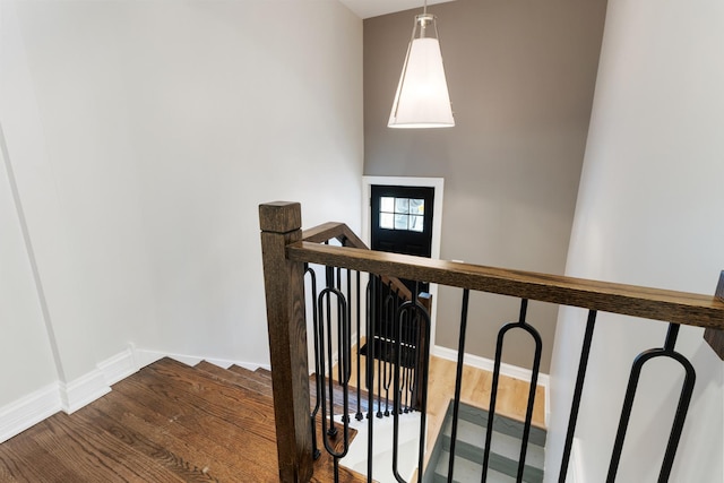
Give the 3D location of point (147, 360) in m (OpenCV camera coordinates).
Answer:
(-1.32, 0.73, 2.08)

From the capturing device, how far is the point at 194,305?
2.27 metres

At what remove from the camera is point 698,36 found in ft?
3.11

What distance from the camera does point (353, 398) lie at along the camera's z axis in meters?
2.35

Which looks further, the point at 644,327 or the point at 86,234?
the point at 86,234

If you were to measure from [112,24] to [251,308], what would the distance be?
1.94 metres

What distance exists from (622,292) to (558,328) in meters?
3.16

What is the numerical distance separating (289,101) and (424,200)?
1.84 meters

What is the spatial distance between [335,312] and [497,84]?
9.36 feet

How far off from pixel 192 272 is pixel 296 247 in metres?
1.53

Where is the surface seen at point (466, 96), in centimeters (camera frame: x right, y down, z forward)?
(107, -148, 346)

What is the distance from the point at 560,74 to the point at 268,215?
10.6 ft

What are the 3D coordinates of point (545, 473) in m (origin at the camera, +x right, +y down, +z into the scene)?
(1.48, 1.87, 2.73)

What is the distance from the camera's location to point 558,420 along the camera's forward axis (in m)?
2.47

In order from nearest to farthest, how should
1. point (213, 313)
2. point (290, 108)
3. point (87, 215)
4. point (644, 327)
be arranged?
point (644, 327) < point (87, 215) < point (213, 313) < point (290, 108)

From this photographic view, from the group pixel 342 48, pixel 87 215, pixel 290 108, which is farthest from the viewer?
pixel 342 48

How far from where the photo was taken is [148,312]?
207 cm

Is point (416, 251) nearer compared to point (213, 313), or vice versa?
point (213, 313)

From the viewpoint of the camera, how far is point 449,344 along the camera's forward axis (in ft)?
13.5

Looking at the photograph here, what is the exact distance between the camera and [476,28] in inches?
129

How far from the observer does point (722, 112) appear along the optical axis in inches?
30.5

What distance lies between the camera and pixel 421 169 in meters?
3.83

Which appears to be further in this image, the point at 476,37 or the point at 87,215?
the point at 476,37
